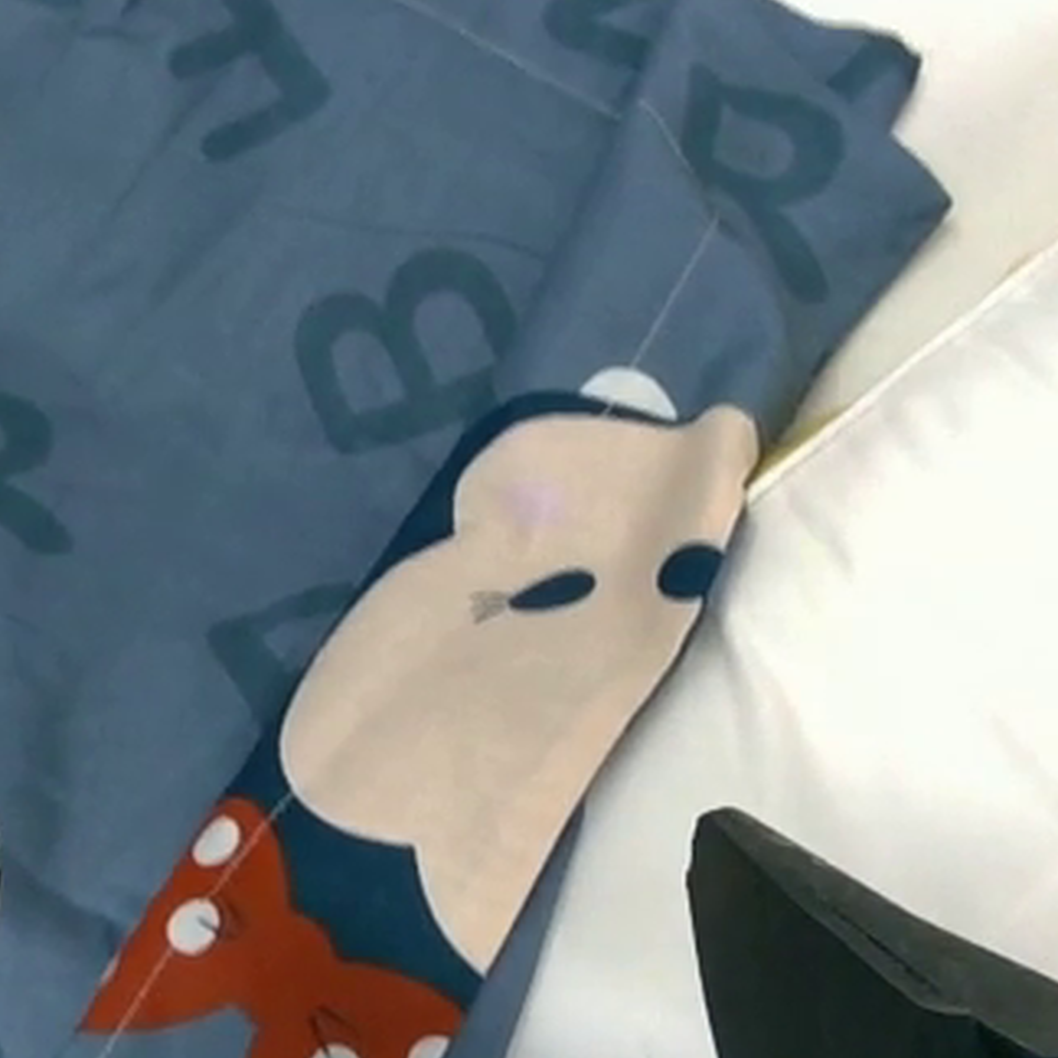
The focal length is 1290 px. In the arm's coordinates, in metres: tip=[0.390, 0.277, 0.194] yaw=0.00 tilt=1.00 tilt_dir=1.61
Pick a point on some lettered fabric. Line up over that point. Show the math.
Lettered fabric: pixel (164, 380)
Where the gripper would land: (390, 839)
Offset right in the picture: about -0.061 m
Offset up in the picture: about 0.113 m
Picture right, in the arm's axes = (cos(yaw), sin(yaw)) = (cos(0.00), sin(0.00)) = (1.000, 0.000)
Picture up, in the arm's axes = (-sin(yaw), cos(yaw)) = (0.000, 1.000)
Move = offset right * picture right + offset up * picture up = -0.061 * (1.000, 0.000) + 0.113 * (0.000, 1.000) = (-0.061, 0.113) m
Target = tip + move = (0.390, 0.277) + (-0.061, 0.113) = (0.329, 0.390) m
Distance to move = sqrt((-0.061)^2 + 0.113^2) = 0.128 m
Lined up before the move (within 0.02 m)? 0.128 >= 0.02, so no
